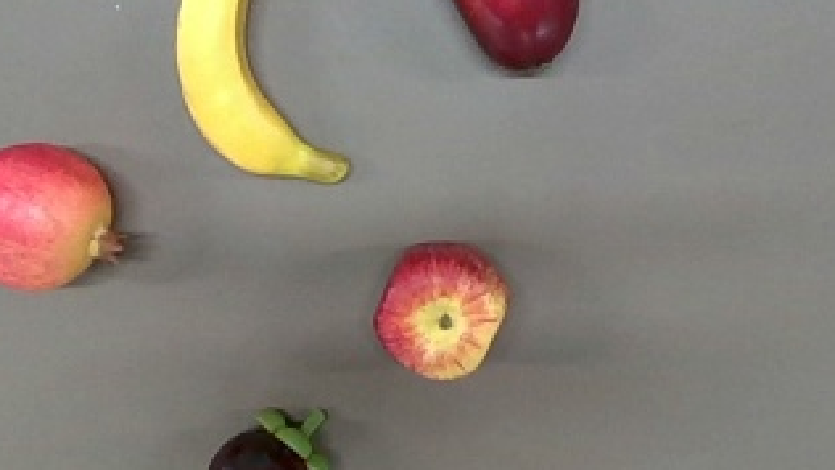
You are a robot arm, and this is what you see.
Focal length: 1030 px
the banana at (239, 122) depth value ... 54 cm.
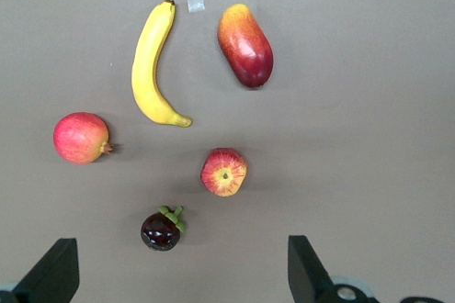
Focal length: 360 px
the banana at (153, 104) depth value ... 53 cm.
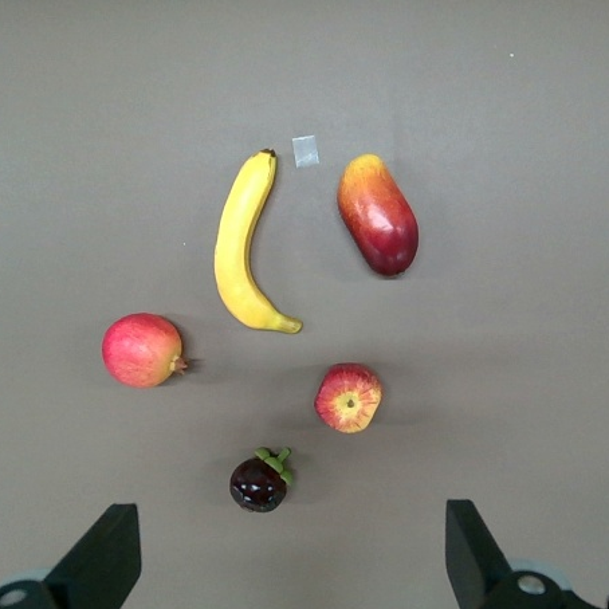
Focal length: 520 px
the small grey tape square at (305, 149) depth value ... 54 cm.
